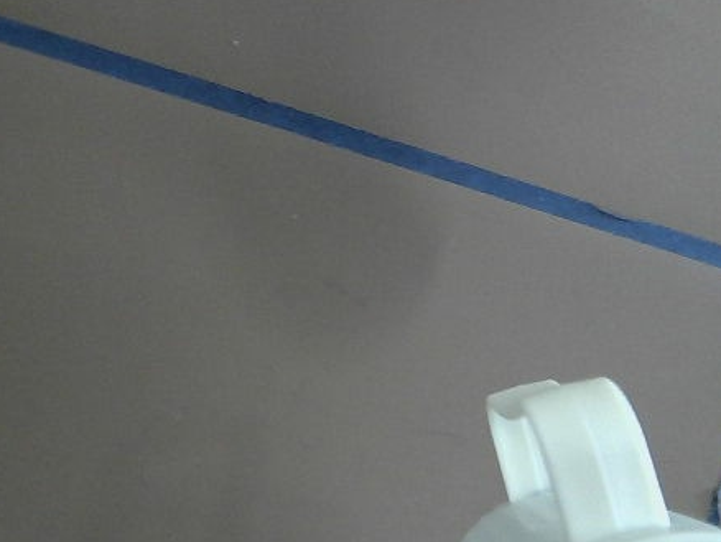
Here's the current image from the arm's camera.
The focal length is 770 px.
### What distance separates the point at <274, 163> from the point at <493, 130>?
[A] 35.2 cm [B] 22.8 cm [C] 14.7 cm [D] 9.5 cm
[D] 9.5 cm

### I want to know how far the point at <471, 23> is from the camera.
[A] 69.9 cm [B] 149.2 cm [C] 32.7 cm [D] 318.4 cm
[C] 32.7 cm

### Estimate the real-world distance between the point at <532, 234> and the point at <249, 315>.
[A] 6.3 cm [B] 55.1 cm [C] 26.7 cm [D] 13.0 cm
[D] 13.0 cm

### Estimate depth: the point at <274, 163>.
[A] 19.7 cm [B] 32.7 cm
[B] 32.7 cm

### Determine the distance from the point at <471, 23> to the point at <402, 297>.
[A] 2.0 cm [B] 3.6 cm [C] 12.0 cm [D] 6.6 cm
[C] 12.0 cm

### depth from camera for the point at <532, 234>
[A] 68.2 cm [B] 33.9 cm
[B] 33.9 cm

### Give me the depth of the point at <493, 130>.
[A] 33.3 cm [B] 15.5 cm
[A] 33.3 cm

